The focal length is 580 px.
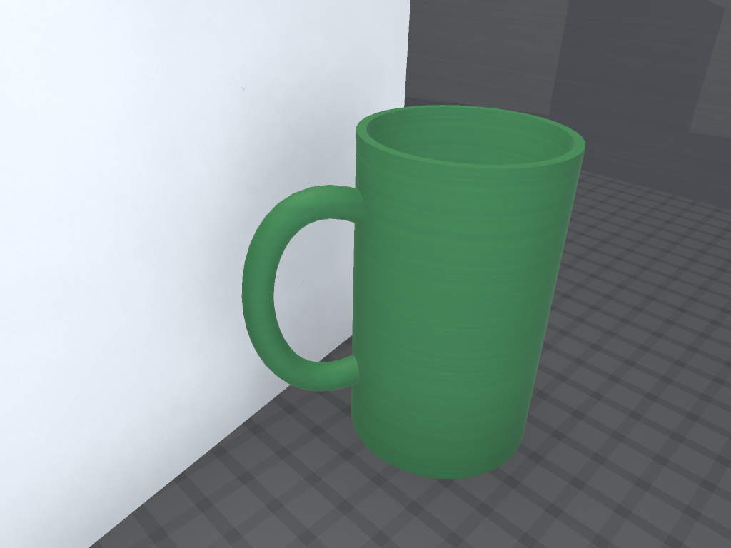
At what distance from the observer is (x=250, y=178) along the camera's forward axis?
18.3cm

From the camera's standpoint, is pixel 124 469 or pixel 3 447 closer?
pixel 3 447

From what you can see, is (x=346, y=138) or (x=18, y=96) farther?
(x=346, y=138)

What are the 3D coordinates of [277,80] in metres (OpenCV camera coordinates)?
(-0.027, -0.060, 0.180)

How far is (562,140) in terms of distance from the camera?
0.179 meters

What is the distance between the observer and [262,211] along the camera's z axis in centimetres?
19.2

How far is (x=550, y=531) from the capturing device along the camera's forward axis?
0.181 m

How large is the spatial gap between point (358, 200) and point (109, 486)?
11.2 centimetres

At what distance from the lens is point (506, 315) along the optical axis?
168 mm

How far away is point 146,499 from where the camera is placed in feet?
0.613

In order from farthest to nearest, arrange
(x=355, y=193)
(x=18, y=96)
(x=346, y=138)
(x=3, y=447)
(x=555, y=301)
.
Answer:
1. (x=555, y=301)
2. (x=346, y=138)
3. (x=355, y=193)
4. (x=3, y=447)
5. (x=18, y=96)

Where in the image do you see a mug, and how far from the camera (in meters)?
(435,280), 0.162 meters

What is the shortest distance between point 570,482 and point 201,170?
0.157 m

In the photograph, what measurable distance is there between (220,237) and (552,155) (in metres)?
0.108

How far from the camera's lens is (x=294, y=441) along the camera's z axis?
0.693 feet

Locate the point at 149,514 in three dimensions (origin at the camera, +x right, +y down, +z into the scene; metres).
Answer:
(-0.068, 0.075, 0.183)

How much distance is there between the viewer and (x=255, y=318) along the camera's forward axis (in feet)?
0.587

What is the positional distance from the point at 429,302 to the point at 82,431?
10.1cm
